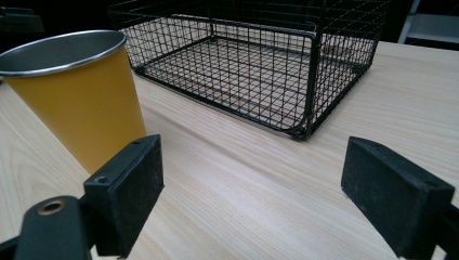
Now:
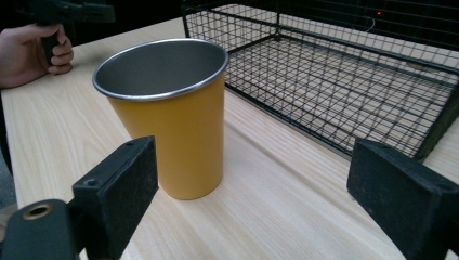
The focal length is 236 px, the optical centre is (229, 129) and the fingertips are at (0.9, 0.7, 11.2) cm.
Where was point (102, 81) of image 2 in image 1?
[3, 67]
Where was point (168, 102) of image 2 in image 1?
[67, 75]
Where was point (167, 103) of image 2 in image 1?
[66, 76]
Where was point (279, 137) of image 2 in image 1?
[206, 119]
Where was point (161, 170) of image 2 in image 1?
[84, 155]
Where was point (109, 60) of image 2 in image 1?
[13, 50]
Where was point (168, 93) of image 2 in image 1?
[65, 66]
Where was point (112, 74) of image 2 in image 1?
[17, 64]
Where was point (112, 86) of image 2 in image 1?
[12, 69]
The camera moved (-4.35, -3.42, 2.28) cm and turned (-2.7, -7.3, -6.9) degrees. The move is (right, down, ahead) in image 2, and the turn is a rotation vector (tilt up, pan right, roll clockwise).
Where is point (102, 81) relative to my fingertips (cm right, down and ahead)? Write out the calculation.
Match in image 1: (3, 67)
Lens distortion: small
Without the rotation = (3, 67) rotated by (2.7, 7.3, 6.9) degrees = (60, 39)
Parallax in x = 60 − 102 = -42 px
Pixels from centre = 60 − 229 = -169 px
Depth = (focal length × move right − pixels from centre × move ahead) / parallax = (236 × (-4.35) − (-169) × 2.28) / (-42) = (-1026.6 − (-385.32)) / (-42) = -641.28 / (-42) = 15.3 cm
Right of the camera = (x − centre x) × depth / focal length = (102 − 229) × 15.3 / 236 = -8.2 cm
Down from the camera = (y − centre y) × depth / focal length = (81 − 129) × 15.3 / 236 = -3.1 cm
Offset = (right, down, depth) − fingertips = (-8.2, -3.1, 15.3) − (0.9, 0.7, 11.2) = (-9.1, -3.8, 4.1) cm
Is that point where the fingertips would close? no
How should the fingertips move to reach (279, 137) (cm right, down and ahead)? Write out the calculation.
Match in image 1: (206, 119)
Lens distortion: small
Without the rotation = (206, 119) rotated by (2.7, 7.3, 6.9) degrees = (238, 107)
Parallax in x = 238 − 279 = -41 px
Pixels from centre = 238 − 229 = 9 px
Depth = (focal length × move right − pixels from centre × move ahead) / parallax = (236 × (-4.35) − 9 × 2.28) / (-41) = (-1026.6 − 20.52) / (-41) = -1047.12 / (-41) = 25.5 cm
Right of the camera = (x − centre x) × depth / focal length = (279 − 229) × 25.5 / 236 = 5.4 cm
Down from the camera = (y − centre y) × depth / focal length = (137 − 129) × 25.5 / 236 = 0.9 cm
Offset = (right, down, depth) − fingertips = (5.4, 0.9, 25.5) − (0.9, 0.7, 11.2) = (4.5, 0.2, 14.3) cm
Is that point where the fingertips would close? no
